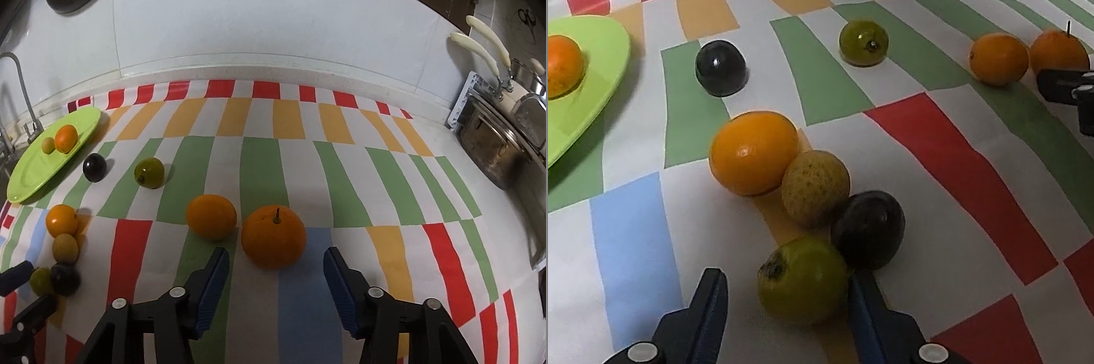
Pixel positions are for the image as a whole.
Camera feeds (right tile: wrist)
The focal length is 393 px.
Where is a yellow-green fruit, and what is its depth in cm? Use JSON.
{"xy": [802, 280], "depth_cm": 11.1}
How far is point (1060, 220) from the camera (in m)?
0.14
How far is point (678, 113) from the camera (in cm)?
20.0
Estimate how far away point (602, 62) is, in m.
0.22
